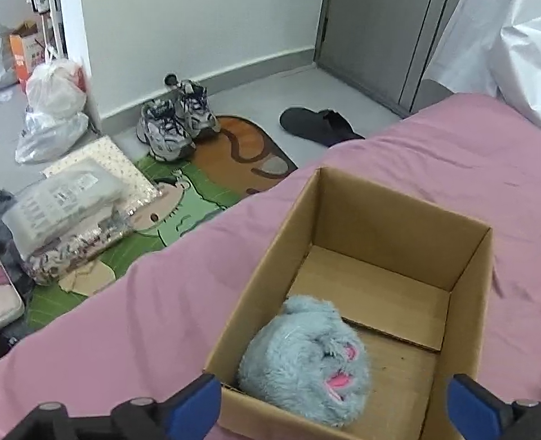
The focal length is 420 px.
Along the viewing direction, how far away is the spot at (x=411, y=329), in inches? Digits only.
13.2

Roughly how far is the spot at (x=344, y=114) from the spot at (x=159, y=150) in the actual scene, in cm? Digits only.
64.6

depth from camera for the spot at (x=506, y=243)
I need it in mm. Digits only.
412

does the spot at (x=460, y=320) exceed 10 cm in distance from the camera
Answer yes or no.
Yes

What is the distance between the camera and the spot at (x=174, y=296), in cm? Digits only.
35.5

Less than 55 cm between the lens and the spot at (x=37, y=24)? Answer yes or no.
No

